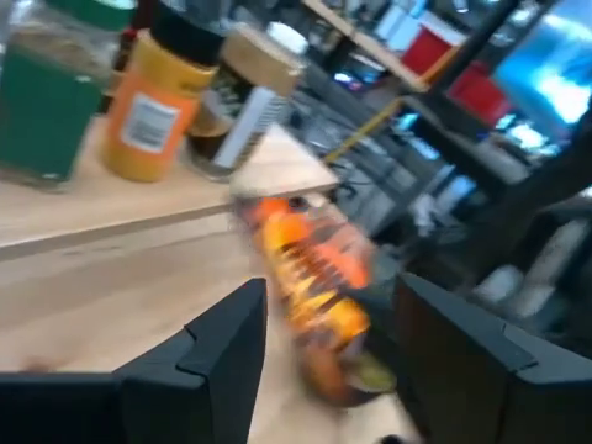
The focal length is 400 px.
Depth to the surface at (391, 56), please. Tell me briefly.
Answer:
Close to 201.6 centimeters.
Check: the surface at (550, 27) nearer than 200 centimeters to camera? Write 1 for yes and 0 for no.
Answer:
1
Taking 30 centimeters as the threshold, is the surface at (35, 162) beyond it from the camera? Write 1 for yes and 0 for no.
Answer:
0
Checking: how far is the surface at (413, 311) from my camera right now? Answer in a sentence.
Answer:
The depth is 8.8 centimeters.
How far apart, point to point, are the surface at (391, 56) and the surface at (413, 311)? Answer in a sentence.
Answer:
I'd say 215.7 centimeters.
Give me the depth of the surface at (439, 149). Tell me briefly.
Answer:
Roughly 89.5 centimeters from the viewpoint.
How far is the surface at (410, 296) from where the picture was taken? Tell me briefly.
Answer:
Looks like 9.1 centimeters.
